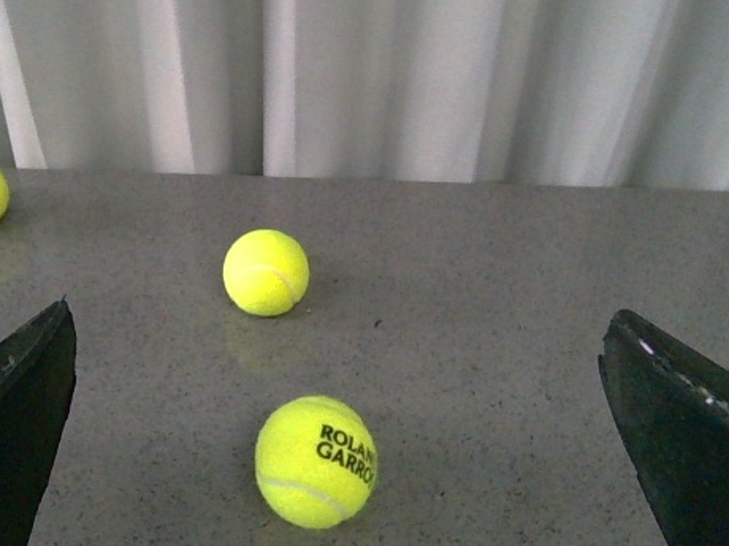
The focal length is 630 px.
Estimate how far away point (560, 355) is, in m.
0.47
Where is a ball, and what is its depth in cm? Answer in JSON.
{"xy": [316, 458], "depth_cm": 33.0}
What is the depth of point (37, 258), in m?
0.57
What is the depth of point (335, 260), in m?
0.57
